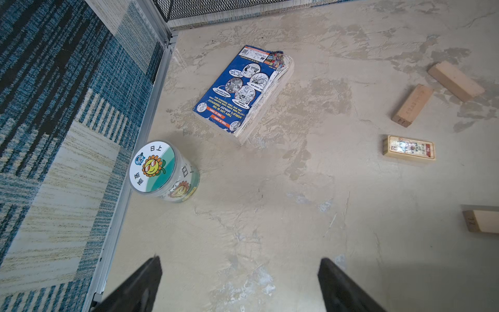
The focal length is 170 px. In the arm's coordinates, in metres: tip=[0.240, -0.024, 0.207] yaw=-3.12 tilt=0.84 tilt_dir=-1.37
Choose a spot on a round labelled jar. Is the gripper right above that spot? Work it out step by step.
Round labelled jar: pixel (163, 176)
Spot straight below the gripper: (262, 231)
Gap right in the picture ≈ -0.132 m
Gap up in the picture ≈ 0.072 m
Picture right, in the arm's axes = (cos(yaw), sin(yaw)) = (cos(-3.12), sin(-3.12)) = (-1.000, -0.022)
Picture up, in the arm's axes = (-sin(yaw), cos(yaw)) = (0.022, -1.000)
Move = gap right * picture right + gap up * picture up = -0.132 * (-1.000, -0.022) + 0.072 * (0.022, -1.000) = (0.134, -0.069) m
Goal = tip + move = (0.240, -0.024) + (0.134, -0.069) = (0.374, -0.093) m
Distance to move = sqrt(0.134^2 + (-0.069)^2) = 0.151 m
Lined up (within 0.02 m)? 0.151 >= 0.02, so no
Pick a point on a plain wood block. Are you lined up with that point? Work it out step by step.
Plain wood block: pixel (420, 95)
Spot straight below the gripper: (262, 231)
Gap right in the picture ≈ 0.274 m
Gap up in the picture ≈ 0.196 m
Picture right, in the arm's axes = (cos(yaw), sin(yaw)) = (cos(-3.12), sin(-3.12)) = (-1.000, -0.022)
Picture up, in the arm's axes = (-sin(yaw), cos(yaw)) = (0.022, -1.000)
Move = gap right * picture right + gap up * picture up = 0.274 * (-1.000, -0.022) + 0.196 * (0.022, -1.000) = (-0.270, -0.202) m
Goal = tip + move = (0.240, -0.024) + (-0.270, -0.202) = (-0.030, -0.226) m
Distance to move = sqrt((-0.270)^2 + (-0.202)^2) = 0.337 m
Lined up (within 0.02 m)? 0.337 >= 0.02, so no
